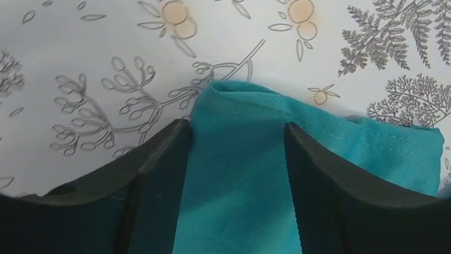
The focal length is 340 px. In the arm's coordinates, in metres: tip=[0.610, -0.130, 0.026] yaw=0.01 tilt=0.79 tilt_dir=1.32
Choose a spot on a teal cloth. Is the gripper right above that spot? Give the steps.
Teal cloth: pixel (237, 242)
Spot straight below the gripper: (233, 128)
Error right in the image ≈ 0.003 m
Error up in the image ≈ -0.055 m
Image right, in the arm's axes = (cos(yaw), sin(yaw)) = (cos(0.01), sin(0.01)) = (1.000, 0.010)
Image up, in the arm's axes = (-sin(yaw), cos(yaw)) = (-0.010, 1.000)
Move = error right × image right + error up × image up = 0.003 × (1.000, 0.010) + (-0.055) × (-0.010, 1.000) = (0.004, -0.055) m
Target = tip + move = (0.610, -0.130) + (0.004, -0.055) = (0.614, -0.185) m
Length of the move = √(0.004² + (-0.055)²) = 0.055 m
Lined up (within 0.02 m)? 0.055 ≥ 0.02, so no
